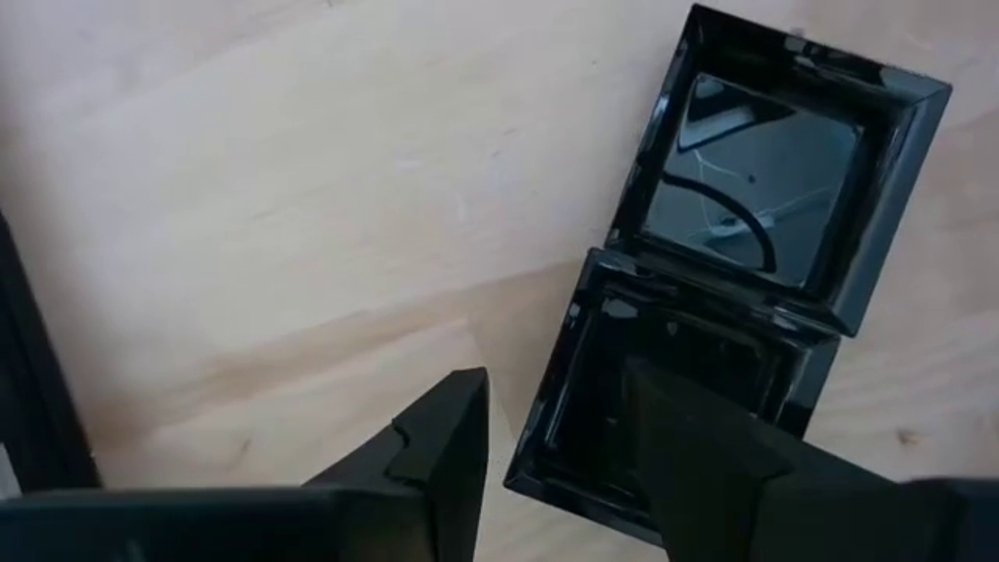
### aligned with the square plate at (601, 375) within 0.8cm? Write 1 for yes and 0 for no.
0

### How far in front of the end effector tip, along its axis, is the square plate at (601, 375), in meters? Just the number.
0.020

